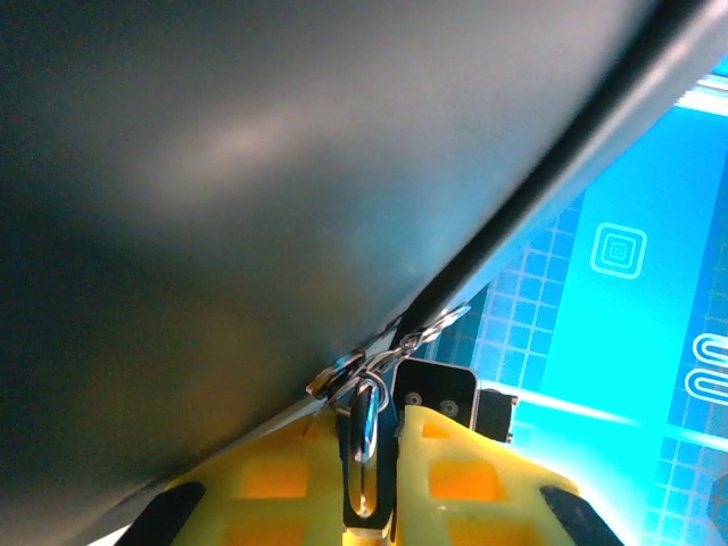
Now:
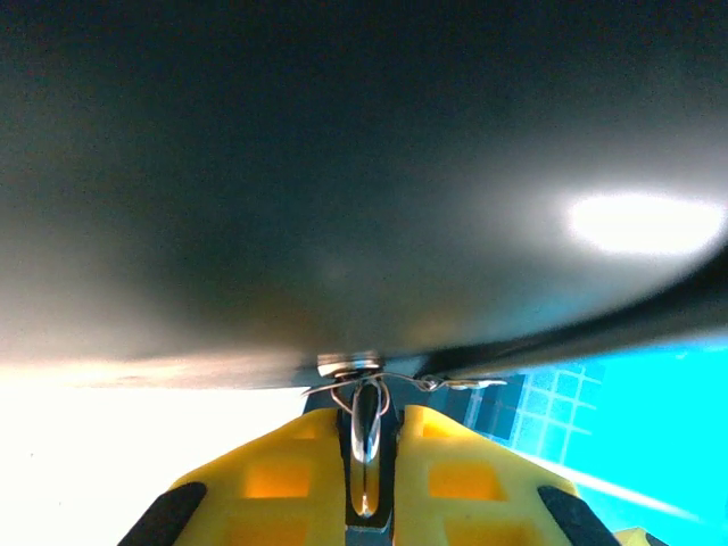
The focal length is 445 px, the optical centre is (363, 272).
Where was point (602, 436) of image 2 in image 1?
[558, 358]
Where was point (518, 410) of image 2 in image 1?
[477, 339]
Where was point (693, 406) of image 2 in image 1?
[644, 323]
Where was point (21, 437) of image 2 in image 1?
out of view
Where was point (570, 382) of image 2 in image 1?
[527, 309]
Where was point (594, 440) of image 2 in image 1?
[551, 363]
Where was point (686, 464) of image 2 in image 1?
[636, 378]
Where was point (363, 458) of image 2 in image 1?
moved
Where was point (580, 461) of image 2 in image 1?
[538, 383]
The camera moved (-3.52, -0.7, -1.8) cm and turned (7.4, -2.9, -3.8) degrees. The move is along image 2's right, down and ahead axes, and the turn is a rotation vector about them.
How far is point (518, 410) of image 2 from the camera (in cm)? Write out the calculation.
Same point in image 1: (477, 339)
Lens distortion: small
Without the rotation = (477, 339) rotated by (-7.4, 2.9, 3.8) degrees = (498, 409)
Parallax in x = 498 - 518 = -20 px
Pixels from centre = 498 - 363 = 135 px
Depth = (focal length * move right - pixels from centre * move ahead) / parallax = (445 * (-3.52) - 135 * (-1.8)) / (-20) = (-1566.4 - (-243)) / (-20) = -1323.4 / (-20) = 66.2 cm
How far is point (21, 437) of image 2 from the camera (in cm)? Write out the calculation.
Same point in image 1: out of view, so can't triangulate
Depth by eye ≈ 12.1 cm
